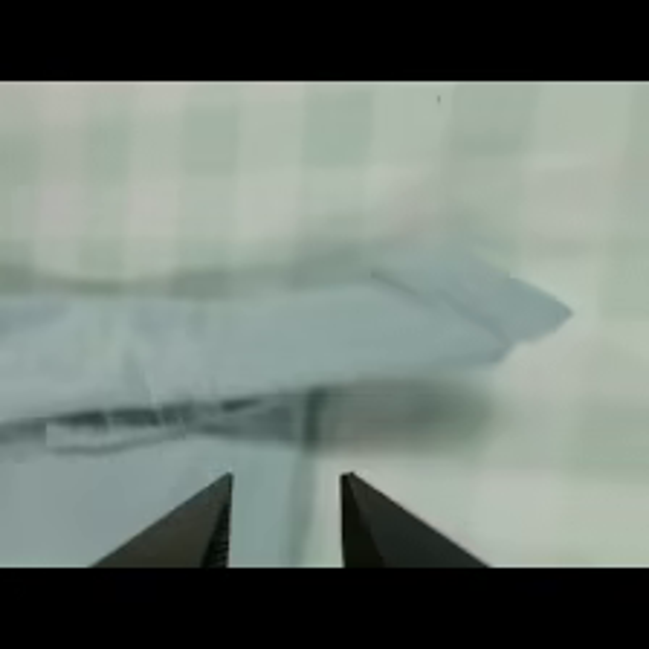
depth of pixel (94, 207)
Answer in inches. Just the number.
16.6

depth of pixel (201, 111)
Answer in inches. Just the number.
15.1

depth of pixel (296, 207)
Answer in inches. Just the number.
14.1

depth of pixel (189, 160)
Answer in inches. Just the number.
15.3

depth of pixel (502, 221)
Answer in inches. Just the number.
12.2

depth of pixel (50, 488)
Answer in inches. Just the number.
17.7

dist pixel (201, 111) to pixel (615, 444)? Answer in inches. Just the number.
11.0

